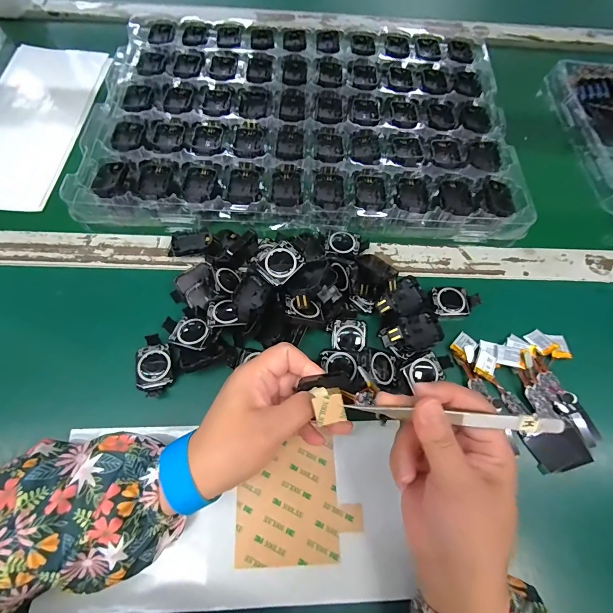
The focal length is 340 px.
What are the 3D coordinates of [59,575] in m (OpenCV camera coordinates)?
(-0.146, 0.158, 0.199)

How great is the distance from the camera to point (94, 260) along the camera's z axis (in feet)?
1.158

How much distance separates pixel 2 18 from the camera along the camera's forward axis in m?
0.508

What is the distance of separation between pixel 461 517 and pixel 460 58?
21.91 inches

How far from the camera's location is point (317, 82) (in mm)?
441

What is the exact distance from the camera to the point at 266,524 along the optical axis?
0.882 ft

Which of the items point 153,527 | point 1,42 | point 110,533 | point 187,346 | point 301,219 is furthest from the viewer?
point 1,42

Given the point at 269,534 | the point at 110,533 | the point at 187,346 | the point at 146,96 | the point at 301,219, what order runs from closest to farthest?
the point at 110,533 → the point at 269,534 → the point at 187,346 → the point at 301,219 → the point at 146,96

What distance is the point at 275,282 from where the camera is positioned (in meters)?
0.303

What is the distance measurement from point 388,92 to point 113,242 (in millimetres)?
387

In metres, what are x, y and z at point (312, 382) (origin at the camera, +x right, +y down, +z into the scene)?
(0.005, 0.057, 0.256)

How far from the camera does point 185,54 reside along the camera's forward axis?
445 mm

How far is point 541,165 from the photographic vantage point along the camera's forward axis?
49.7cm

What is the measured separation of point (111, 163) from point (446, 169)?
37.6cm

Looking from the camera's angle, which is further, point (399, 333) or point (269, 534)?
point (399, 333)

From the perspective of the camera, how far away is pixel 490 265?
1.242ft

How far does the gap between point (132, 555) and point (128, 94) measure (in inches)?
18.77

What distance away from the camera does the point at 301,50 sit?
0.465 m

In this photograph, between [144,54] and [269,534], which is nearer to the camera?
[269,534]

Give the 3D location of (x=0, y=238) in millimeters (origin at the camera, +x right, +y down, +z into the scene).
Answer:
(-328, -73, 356)

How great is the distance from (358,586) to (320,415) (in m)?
0.141

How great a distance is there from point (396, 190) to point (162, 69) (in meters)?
0.344

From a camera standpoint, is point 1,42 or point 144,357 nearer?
point 144,357
